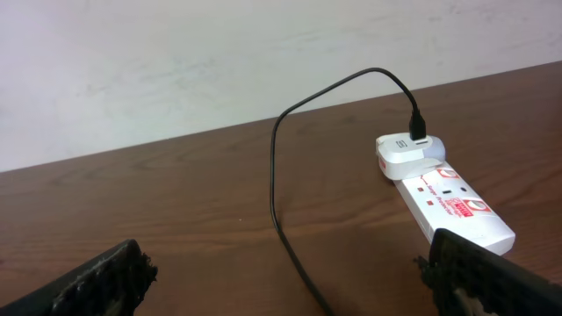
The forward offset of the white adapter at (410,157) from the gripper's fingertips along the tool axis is 216 mm.
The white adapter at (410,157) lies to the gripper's right.
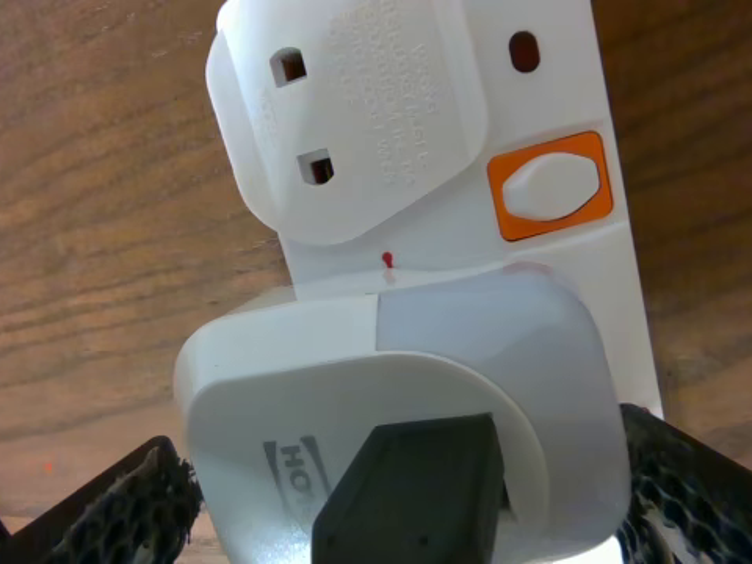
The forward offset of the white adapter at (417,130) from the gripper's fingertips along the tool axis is 19 mm.
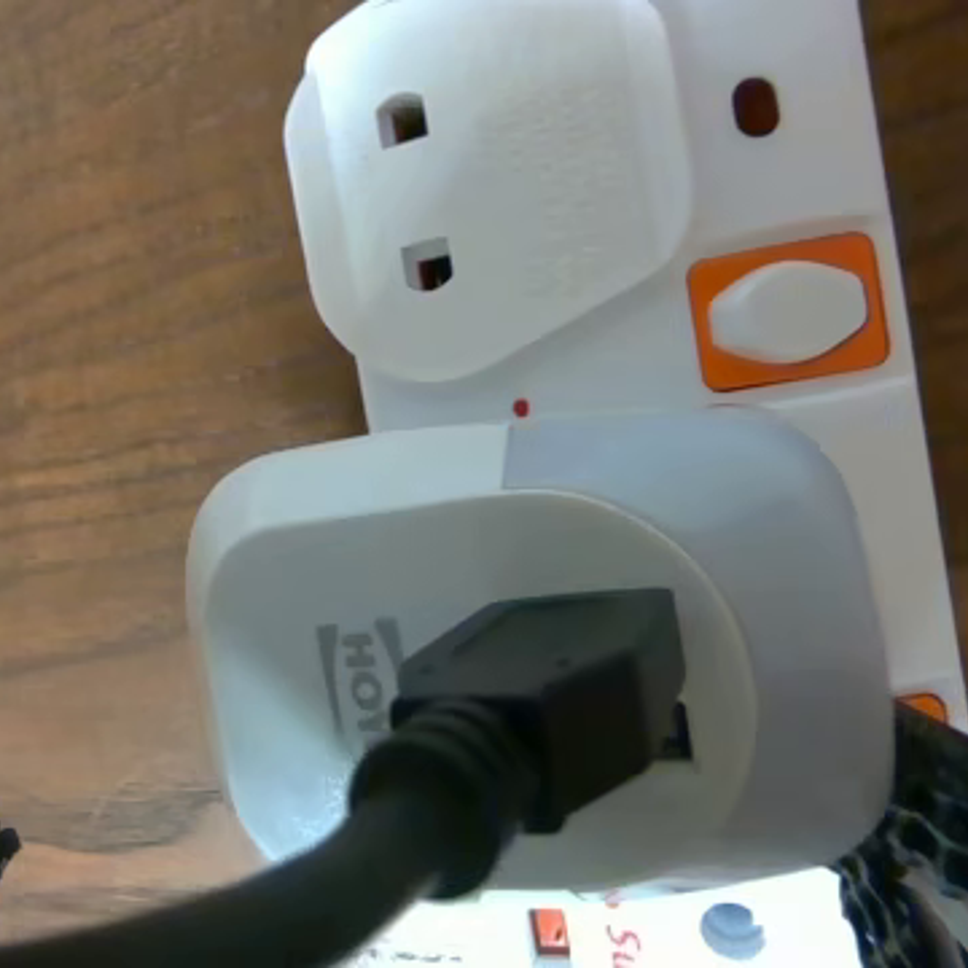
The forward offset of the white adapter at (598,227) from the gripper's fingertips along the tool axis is 33 mm.
